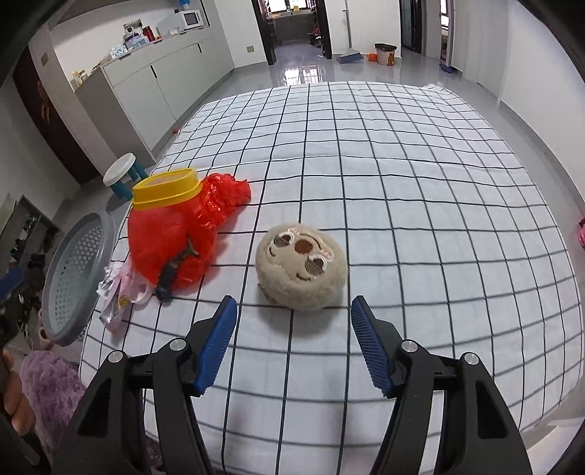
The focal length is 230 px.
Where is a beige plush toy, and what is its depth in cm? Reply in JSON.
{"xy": [301, 268], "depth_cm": 15.8}
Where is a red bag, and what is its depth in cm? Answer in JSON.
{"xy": [159, 231], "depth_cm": 18.0}
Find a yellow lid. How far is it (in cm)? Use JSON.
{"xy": [167, 188], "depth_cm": 16.5}
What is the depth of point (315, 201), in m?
0.240
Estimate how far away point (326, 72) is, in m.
1.756
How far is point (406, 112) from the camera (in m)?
0.326
